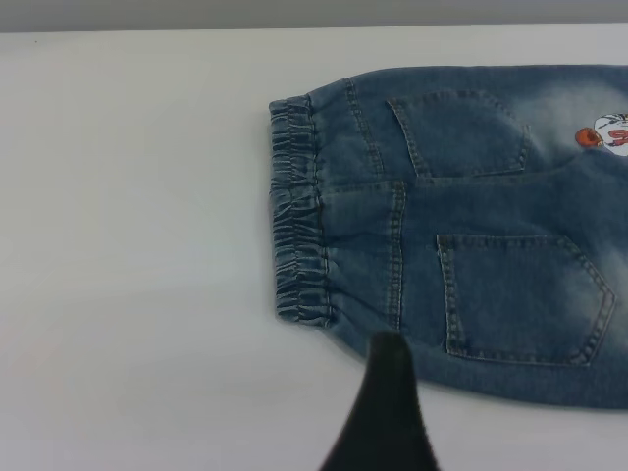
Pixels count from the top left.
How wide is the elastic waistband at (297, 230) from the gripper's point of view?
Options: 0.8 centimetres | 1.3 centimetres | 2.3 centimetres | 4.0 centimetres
4.0 centimetres
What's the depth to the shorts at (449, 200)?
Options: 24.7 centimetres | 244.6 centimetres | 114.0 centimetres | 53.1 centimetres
53.1 centimetres
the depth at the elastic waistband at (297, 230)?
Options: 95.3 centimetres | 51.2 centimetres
51.2 centimetres
